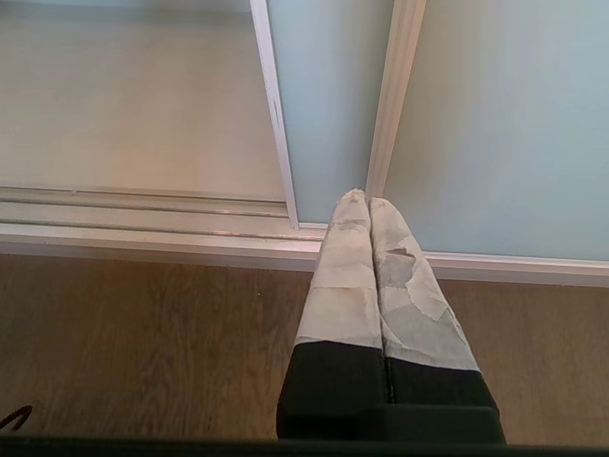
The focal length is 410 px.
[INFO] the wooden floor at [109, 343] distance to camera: 721 millimeters
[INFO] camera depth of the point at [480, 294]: 730 millimeters
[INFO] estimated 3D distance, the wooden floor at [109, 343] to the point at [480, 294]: 664 millimeters
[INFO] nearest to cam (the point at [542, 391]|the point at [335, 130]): the point at [335, 130]
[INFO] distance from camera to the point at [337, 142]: 485 millimeters
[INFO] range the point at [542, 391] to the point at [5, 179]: 1033 millimeters
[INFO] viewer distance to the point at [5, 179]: 784 millimeters
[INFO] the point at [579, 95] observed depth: 336 millimeters
